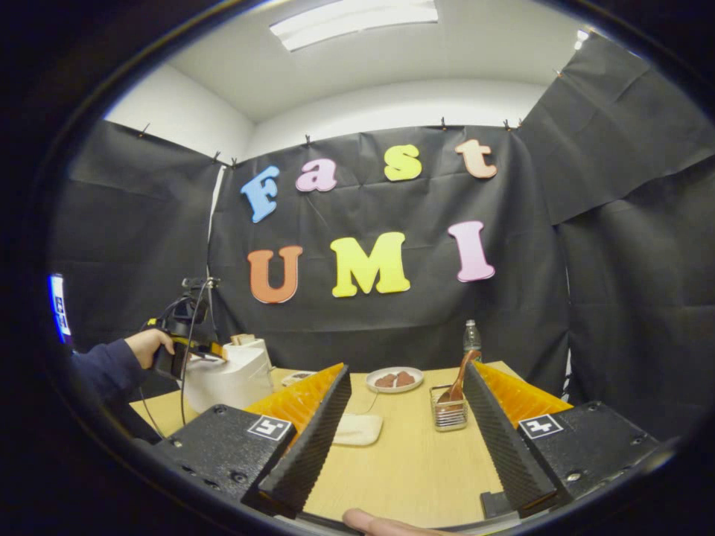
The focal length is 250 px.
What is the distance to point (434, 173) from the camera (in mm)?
1107

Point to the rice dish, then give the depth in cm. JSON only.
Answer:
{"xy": [357, 430], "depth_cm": 44.1}

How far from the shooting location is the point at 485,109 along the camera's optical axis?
4.281 ft

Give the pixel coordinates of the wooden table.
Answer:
(403, 468)

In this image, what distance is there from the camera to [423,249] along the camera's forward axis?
1053 millimetres

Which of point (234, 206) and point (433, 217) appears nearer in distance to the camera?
point (433, 217)

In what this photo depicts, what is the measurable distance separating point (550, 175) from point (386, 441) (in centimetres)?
133.8

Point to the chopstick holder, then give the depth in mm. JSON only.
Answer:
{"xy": [449, 413], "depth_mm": 380}

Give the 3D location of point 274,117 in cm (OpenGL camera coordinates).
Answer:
(-92.3, 166.6, -180.8)

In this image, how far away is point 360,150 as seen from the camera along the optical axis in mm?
1225

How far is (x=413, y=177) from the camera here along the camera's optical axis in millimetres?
1129

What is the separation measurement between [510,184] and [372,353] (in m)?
1.136

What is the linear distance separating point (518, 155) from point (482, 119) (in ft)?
1.469

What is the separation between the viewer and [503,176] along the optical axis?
94.2 centimetres

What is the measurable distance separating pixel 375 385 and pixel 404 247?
0.691m

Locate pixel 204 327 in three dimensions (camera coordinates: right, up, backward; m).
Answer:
(-0.828, -0.339, -1.029)

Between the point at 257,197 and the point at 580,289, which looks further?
the point at 257,197

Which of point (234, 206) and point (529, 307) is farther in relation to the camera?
point (234, 206)

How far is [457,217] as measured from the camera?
1019mm

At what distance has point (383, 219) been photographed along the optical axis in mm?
1138
